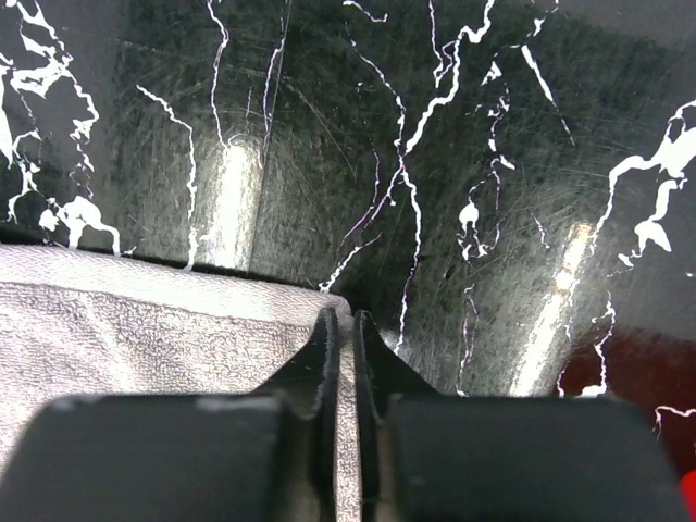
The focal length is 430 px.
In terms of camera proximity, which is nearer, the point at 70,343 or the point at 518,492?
the point at 518,492

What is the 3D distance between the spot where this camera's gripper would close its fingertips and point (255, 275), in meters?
0.036

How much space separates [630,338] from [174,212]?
0.533 feet

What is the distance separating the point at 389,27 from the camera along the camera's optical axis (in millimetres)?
121

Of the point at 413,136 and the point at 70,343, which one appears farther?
the point at 70,343

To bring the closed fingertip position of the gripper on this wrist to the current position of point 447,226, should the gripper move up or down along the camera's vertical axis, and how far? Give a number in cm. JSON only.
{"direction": "up", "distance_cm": 3.2}

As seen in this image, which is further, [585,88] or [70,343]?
[70,343]

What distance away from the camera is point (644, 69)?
11.8 cm

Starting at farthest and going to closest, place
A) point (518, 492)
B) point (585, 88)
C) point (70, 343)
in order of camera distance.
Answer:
point (70, 343), point (585, 88), point (518, 492)

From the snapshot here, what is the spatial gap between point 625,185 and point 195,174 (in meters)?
0.136

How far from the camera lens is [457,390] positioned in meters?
0.158

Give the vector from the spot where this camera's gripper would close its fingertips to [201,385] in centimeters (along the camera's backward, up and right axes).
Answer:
(-1.5, -2.7, -5.7)

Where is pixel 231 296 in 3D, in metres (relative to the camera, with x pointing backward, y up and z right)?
(-0.153, -0.011, -0.043)

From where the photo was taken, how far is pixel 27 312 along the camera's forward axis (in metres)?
0.160

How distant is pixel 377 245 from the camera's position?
5.62 inches

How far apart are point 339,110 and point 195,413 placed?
11.4 centimetres

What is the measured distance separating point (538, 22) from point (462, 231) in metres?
0.062

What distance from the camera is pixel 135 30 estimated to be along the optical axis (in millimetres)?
128

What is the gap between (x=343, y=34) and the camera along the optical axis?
0.123 metres

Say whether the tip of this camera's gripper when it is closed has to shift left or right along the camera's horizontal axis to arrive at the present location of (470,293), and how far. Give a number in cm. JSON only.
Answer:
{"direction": "right", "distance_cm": 4.2}

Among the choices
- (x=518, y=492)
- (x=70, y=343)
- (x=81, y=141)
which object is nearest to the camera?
(x=518, y=492)

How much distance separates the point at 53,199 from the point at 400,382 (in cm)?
14.0

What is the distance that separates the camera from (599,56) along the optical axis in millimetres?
118

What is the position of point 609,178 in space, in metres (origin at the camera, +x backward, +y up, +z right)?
(-0.129, 0.026, 0.078)

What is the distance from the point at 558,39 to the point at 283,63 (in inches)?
3.11

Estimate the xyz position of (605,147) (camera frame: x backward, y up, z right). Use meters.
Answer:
(-0.126, 0.035, 0.075)

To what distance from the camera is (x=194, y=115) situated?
0.135 metres
